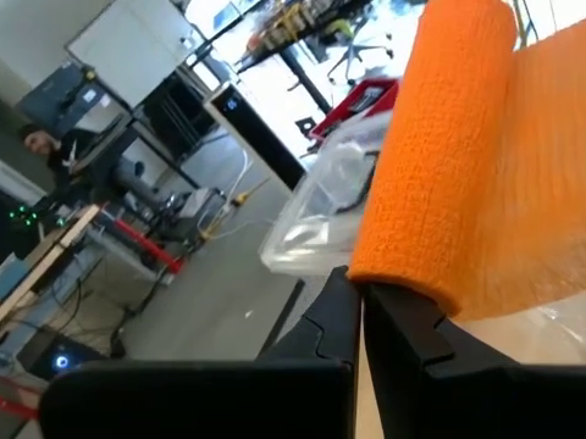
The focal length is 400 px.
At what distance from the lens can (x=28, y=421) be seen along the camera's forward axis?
2.982 meters

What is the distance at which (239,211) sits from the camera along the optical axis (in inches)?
133.52

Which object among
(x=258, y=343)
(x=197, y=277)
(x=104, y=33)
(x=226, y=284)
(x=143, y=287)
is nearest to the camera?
(x=258, y=343)

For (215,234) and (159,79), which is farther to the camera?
(159,79)

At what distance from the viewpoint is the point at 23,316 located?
10.171 ft

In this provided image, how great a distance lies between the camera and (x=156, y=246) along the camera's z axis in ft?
11.793

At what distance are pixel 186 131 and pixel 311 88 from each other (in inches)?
93.18

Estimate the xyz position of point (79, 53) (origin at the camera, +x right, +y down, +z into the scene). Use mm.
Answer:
(-2183, -1713, 4189)

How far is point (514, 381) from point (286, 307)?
84.63 inches

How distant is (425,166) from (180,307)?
304.9cm

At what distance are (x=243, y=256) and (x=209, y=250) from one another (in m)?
0.585

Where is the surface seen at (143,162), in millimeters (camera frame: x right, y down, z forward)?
(-1503, -572, 4088)

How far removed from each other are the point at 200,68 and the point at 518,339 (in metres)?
5.145

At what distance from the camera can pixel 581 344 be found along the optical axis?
34.6 cm

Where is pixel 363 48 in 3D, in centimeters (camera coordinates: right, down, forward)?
(60.6, -147.2, 336.0)

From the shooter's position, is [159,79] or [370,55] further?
[159,79]

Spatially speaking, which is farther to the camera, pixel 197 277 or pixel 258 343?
pixel 197 277

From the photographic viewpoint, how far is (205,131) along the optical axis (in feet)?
17.043

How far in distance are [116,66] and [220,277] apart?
292.4 centimetres

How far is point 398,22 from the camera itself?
327.2cm

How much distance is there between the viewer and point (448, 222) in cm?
10.2

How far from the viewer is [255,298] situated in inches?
94.05

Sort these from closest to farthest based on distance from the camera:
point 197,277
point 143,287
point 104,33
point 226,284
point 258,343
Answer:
point 258,343
point 226,284
point 197,277
point 143,287
point 104,33
